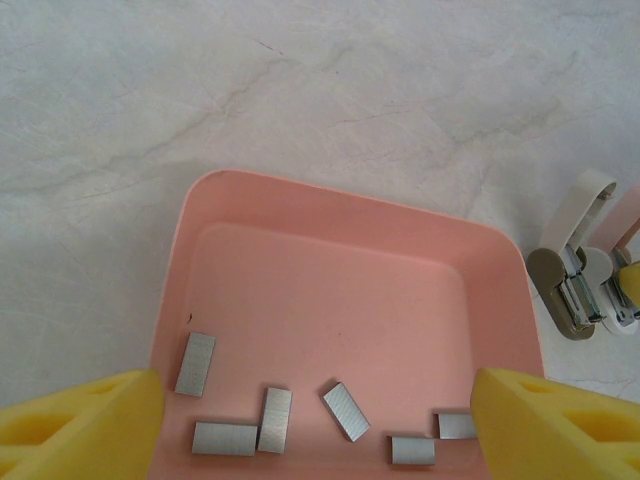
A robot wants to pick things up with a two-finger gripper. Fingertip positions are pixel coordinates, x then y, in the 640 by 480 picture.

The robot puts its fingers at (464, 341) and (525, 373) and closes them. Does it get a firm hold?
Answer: Yes

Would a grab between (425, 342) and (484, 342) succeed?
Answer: No

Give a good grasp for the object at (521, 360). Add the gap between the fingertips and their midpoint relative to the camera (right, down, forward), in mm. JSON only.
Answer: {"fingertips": [[115, 283], [231, 248]], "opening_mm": 53, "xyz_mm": [-64, 11, 181]}

